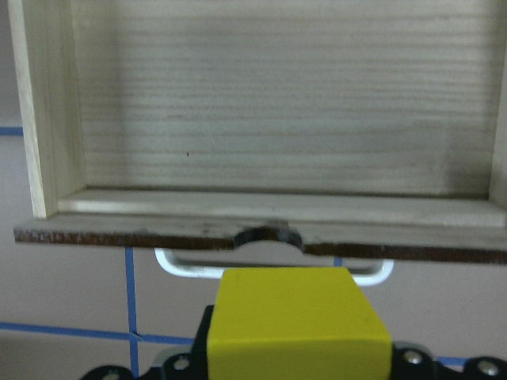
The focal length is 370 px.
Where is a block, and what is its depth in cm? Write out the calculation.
Position in the image: (298, 326)
Endpoints: (211, 323), (383, 323)
Size in the image = 383 - 211 = 172 px
True size ~ 5.3 cm
Depth = focal length * true size / size in the image = 370 * 5.3 / 172 = 11.4 cm
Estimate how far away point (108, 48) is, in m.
0.274
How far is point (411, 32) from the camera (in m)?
0.255
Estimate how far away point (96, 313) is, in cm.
43.0
